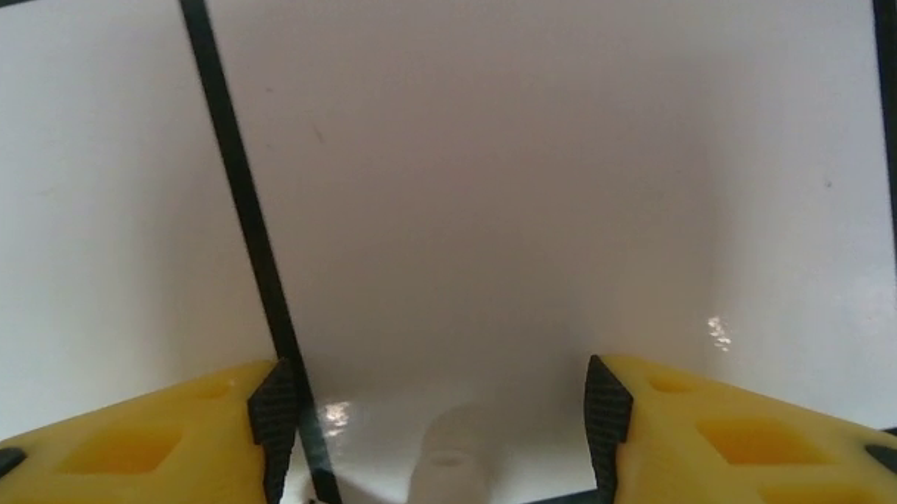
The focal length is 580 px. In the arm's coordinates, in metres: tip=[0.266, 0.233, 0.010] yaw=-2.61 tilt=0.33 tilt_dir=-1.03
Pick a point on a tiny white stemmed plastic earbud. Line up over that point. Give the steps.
Tiny white stemmed plastic earbud: at (447, 473)
Where the gripper would land: (438, 384)
Offset right in the image ≈ 0.001 m
Offset up in the image ≈ -0.016 m
Image right, in the arm's axes = (cos(yaw), sin(yaw)) = (cos(-2.61), sin(-2.61)) = (-0.862, -0.507)
Image up, in the arm's axes = (-sin(yaw), cos(yaw)) = (0.507, -0.862)
Move = offset right × image right + offset up × image up = 0.001 × (-0.862, -0.507) + (-0.016) × (0.507, -0.862) = (-0.009, 0.013) m
Target = tip + move = (0.266, 0.233) + (-0.009, 0.013) = (0.257, 0.246) m
Distance to move = √((-0.009)² + 0.013²) = 0.016 m
Lined up before the move (within 0.02 m)? 0.016 < 0.02, so yes
